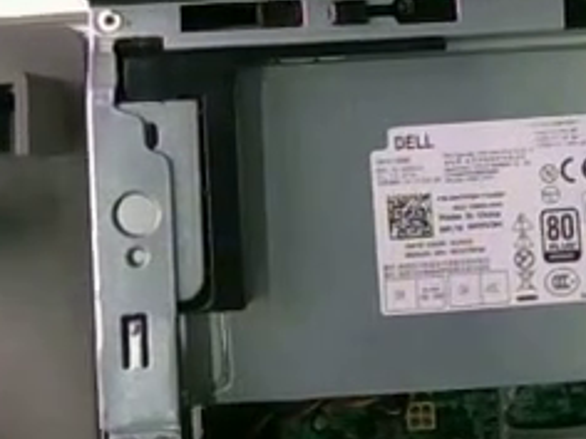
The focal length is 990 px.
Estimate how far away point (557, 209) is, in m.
0.223
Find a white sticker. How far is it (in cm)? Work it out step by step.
Pixel: (545, 209)
Edges: (536, 120), (549, 303)
Size in the image = √((549 − 536)² + (303 − 120)²) = 183 px
Actual size ≈ 4.2 cm
Depth = focal length × actual size ÷ size in the image = 990 × 4.2 ÷ 183 = 22.7 cm
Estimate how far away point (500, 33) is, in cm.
21.5
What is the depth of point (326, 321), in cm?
22.1
